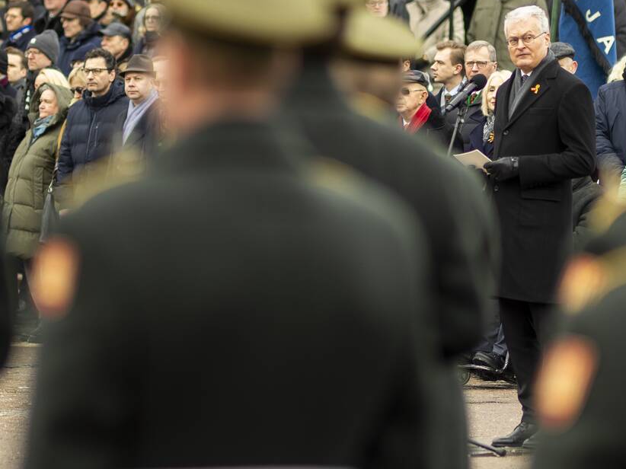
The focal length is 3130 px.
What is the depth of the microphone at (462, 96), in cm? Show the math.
Edges: (444, 109), (487, 78)
Physical span across the line of sight ≈ 32.1 cm
Apparent span = √((487 - 444)² + (109 - 78)²) = 53 px
Distance from the camera = focal length · physical span / apparent span = 3130 · 32.1 / 53 = 1895.7 cm
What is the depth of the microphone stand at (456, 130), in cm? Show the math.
Edges: (462, 101), (458, 152)
Physical span across the line of sight ≈ 30.0 cm
Apparent span = √((462 - 458)² + (152 - 101)²) = 51 px
Distance from the camera = focal length · physical span / apparent span = 3130 · 30.0 / 51 = 1841.2 cm
